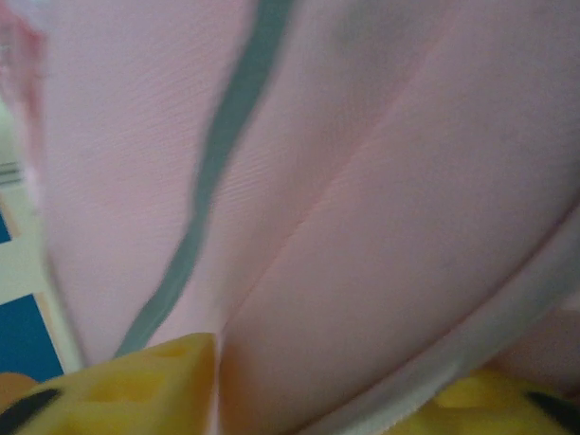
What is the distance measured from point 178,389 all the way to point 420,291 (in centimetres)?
5.0

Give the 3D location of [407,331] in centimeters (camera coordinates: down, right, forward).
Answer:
(2.2, 2.3, 7.2)

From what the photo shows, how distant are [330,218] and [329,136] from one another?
0.075ft

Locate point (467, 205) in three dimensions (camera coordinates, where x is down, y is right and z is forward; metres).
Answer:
(-0.002, 0.032, 0.068)

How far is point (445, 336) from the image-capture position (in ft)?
0.218

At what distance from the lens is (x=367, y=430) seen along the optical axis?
6.8 cm

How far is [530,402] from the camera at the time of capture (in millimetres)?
61

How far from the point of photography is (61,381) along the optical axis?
0.067 metres

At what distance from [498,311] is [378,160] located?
36 millimetres

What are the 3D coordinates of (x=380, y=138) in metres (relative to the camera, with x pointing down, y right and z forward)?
(-0.017, 0.019, 0.079)

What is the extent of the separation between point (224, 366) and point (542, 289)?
0.232 ft

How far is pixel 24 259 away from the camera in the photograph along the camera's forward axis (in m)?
0.693

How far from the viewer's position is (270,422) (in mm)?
84

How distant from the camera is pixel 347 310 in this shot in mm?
78

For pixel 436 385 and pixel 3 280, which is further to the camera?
pixel 3 280

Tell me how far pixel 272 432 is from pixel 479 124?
0.077m

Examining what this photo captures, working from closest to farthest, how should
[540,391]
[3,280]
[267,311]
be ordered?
[540,391] < [267,311] < [3,280]

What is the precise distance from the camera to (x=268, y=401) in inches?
3.34

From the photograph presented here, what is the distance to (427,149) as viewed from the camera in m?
0.073

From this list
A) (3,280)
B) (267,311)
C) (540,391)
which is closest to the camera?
(540,391)

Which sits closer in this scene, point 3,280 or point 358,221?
point 358,221

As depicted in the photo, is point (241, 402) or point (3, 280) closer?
point (241, 402)

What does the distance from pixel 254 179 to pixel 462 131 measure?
0.056 metres
